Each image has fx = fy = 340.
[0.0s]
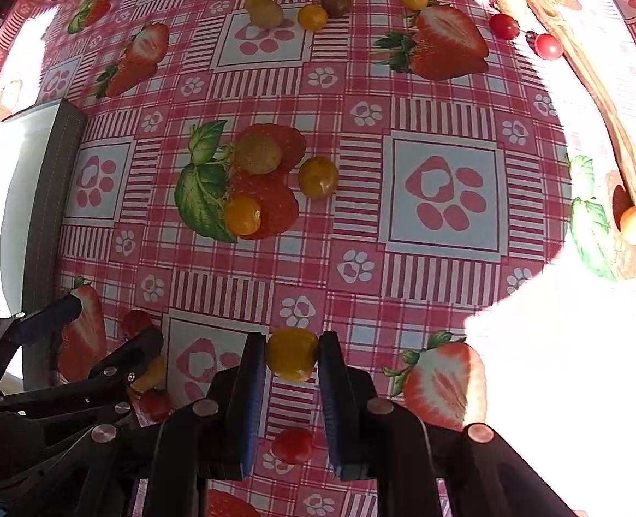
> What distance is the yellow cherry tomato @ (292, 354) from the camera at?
approximately 4.4 inches
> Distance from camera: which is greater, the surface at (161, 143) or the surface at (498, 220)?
the surface at (161, 143)
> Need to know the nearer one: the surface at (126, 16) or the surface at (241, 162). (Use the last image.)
the surface at (241, 162)
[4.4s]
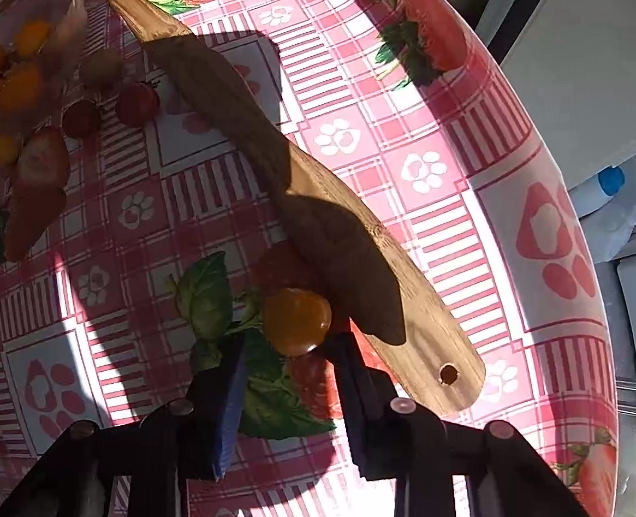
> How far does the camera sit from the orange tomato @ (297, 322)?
approximately 4.5 inches
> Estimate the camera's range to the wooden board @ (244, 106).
approximately 5.4 inches
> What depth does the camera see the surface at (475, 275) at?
approximately 4.9 inches
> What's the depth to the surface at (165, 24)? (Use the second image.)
approximately 5.8 inches
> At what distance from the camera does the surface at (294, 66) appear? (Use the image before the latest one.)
approximately 8.0 inches
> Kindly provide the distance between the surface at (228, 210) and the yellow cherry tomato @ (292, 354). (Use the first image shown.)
approximately 4.0 inches
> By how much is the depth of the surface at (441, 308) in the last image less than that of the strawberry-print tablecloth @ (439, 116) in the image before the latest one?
2.5 inches
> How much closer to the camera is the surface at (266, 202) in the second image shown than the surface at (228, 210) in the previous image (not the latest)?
1.9 inches
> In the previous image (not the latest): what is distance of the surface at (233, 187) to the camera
approximately 7.8 inches
